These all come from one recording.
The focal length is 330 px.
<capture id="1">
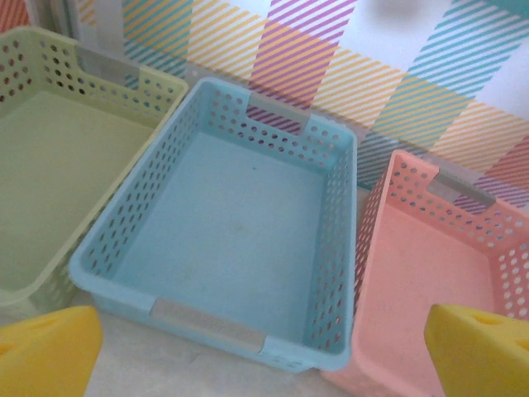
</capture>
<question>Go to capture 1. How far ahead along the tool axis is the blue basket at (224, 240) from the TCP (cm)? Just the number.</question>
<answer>23.4</answer>
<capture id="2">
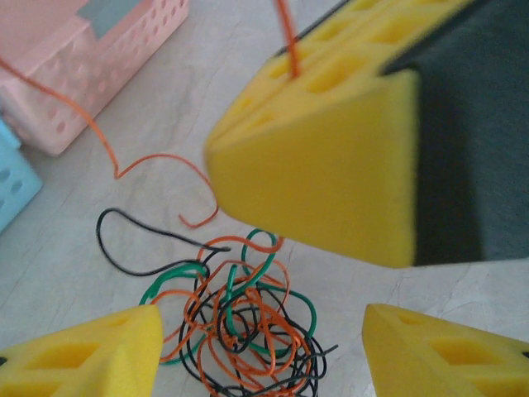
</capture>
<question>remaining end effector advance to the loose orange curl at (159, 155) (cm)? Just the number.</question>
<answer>17.1</answer>
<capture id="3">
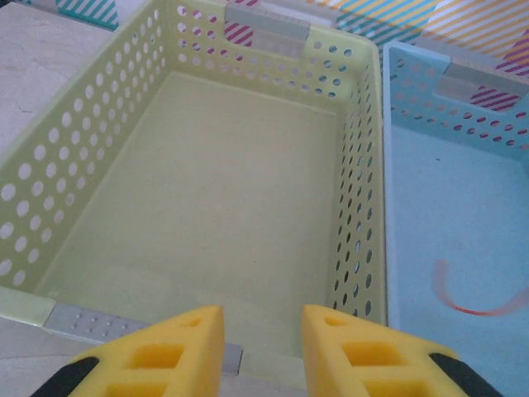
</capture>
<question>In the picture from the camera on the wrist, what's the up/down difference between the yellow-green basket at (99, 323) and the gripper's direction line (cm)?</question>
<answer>down by 2.9</answer>
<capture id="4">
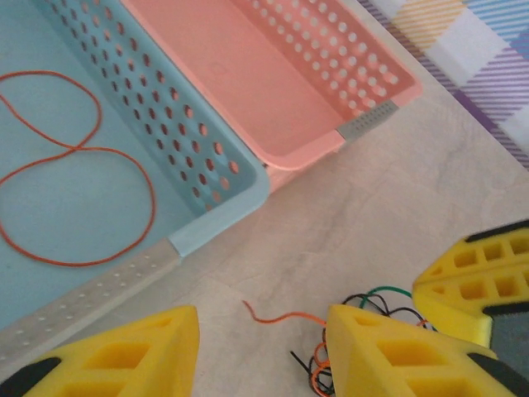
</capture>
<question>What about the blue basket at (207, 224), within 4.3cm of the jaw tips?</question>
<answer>No.</answer>
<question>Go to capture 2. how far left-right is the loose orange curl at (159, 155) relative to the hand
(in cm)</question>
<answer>left by 7.8</answer>
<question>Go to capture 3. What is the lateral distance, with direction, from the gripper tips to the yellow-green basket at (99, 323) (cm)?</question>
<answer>left by 6.5</answer>
